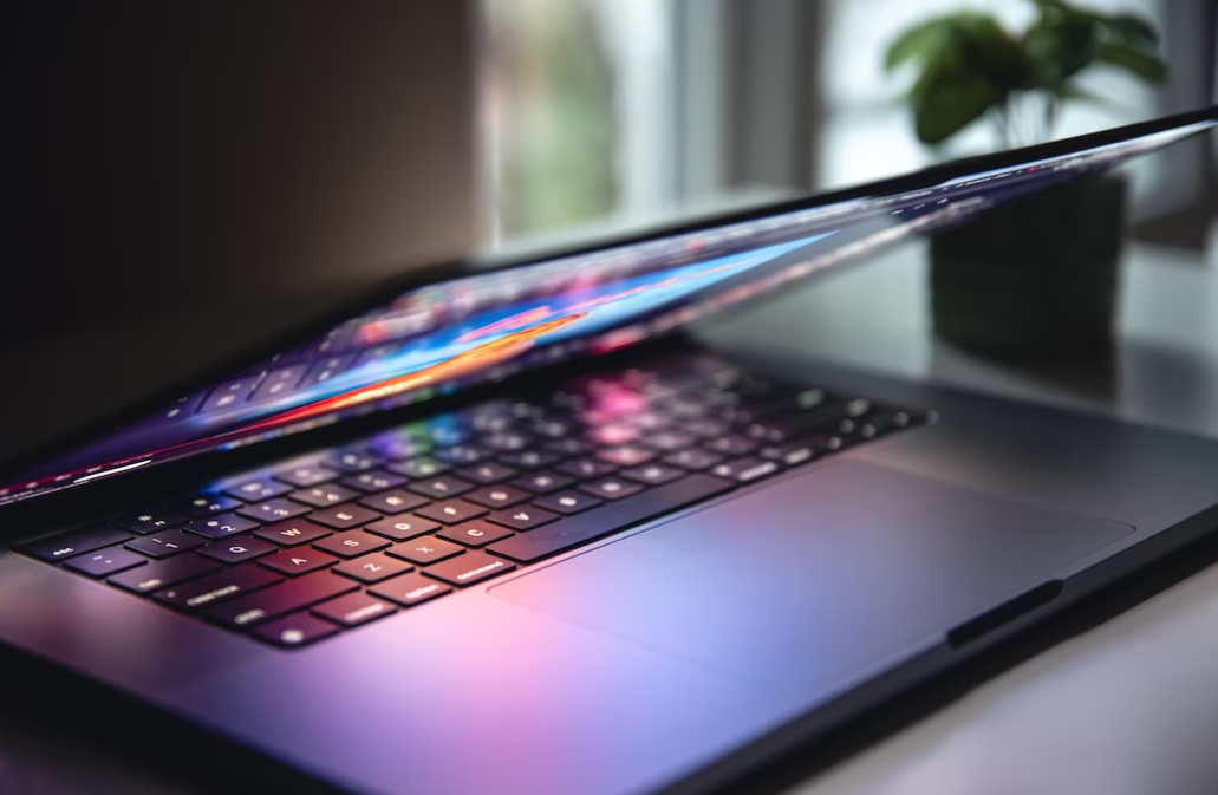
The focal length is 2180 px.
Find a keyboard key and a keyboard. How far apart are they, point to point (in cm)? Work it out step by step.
Keyboard key: pixel (610, 519), depth ≈ 67.1 cm
Keyboard: pixel (458, 494), depth ≈ 69.2 cm
Difference across the image ≈ 4.8 cm
Depth difference = 69.2 - 67.1 = 2.1 cm
Distance = sqrt(difference across the image^2 + depth difference^2) = sqrt(4.8^2 + 2.1^2) = 5.2 cm
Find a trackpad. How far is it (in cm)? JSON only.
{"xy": [813, 574], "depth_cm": 63.0}
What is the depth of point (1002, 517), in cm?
67.7
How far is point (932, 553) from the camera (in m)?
0.648
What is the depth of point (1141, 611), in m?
0.645
